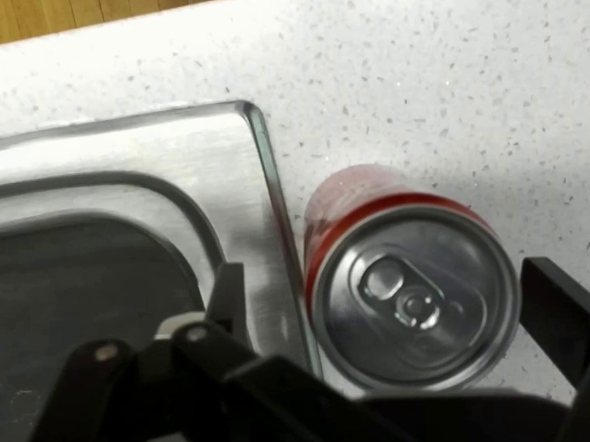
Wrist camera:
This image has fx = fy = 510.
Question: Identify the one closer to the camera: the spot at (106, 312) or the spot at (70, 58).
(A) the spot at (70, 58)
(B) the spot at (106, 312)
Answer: (A)

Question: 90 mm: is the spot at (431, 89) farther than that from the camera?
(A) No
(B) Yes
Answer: (B)

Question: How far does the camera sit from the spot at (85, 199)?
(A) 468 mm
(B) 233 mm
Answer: (B)

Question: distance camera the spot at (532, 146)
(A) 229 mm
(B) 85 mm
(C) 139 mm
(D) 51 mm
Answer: (A)

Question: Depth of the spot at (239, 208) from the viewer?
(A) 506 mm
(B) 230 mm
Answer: (B)

